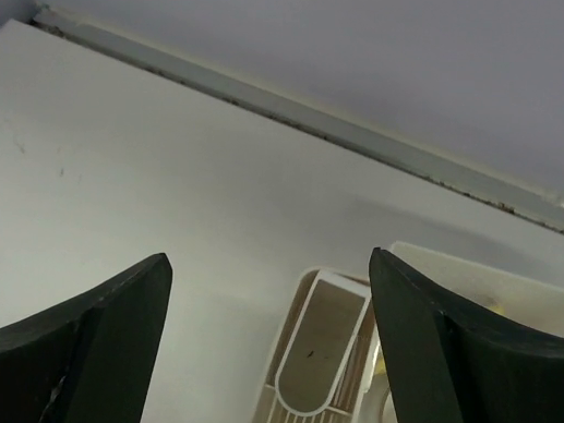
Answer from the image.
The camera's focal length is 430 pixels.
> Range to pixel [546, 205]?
about 39.5 cm
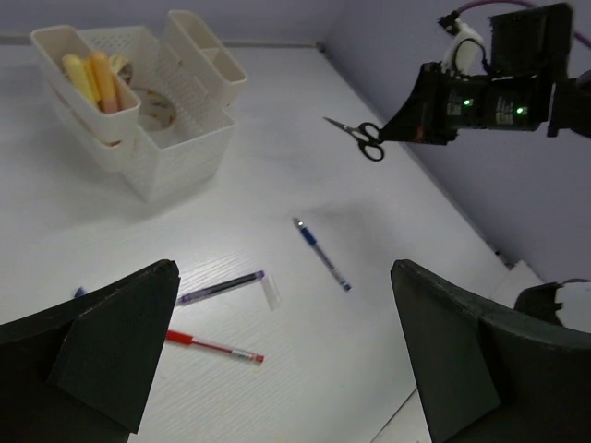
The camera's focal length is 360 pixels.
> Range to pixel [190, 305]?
about 41.2 cm
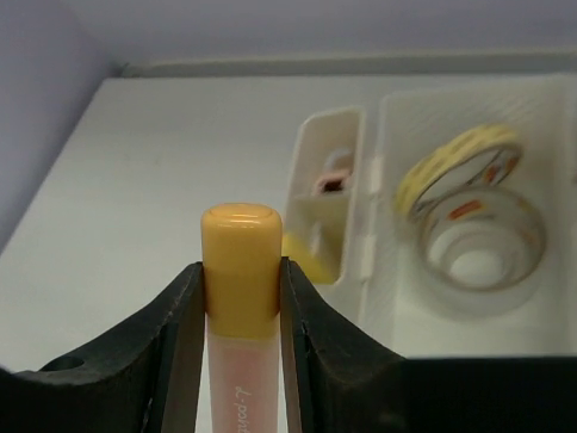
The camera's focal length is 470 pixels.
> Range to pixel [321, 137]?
about 33.0 cm
